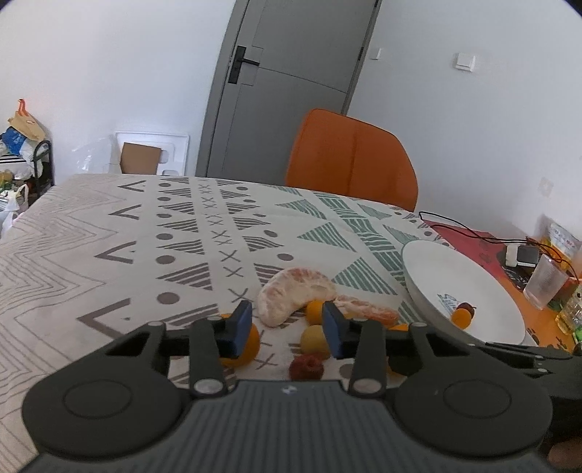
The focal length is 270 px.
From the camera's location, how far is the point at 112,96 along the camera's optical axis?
1123 millimetres

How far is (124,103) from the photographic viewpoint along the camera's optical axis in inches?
46.26

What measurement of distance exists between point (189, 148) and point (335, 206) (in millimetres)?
1299

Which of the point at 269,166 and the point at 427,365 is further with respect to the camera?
the point at 269,166

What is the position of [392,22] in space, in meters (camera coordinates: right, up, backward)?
(0.630, 1.342, -1.144)

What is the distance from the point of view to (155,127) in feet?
4.355

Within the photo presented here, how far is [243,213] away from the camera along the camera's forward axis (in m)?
0.357

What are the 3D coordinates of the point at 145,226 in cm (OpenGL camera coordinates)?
(-16.0, 1.8, -27.1)

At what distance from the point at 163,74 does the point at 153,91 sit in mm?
111

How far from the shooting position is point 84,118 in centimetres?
111.2

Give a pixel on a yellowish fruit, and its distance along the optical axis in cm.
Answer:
(315,338), 18.9 cm

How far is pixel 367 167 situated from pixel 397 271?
56.4 centimetres

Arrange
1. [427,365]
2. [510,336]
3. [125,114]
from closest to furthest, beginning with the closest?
[427,365] → [510,336] → [125,114]

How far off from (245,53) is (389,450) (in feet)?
5.437

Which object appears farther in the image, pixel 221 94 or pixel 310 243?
pixel 221 94

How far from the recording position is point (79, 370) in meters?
0.052

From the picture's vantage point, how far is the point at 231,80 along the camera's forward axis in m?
1.314

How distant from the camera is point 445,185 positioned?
97.3 centimetres
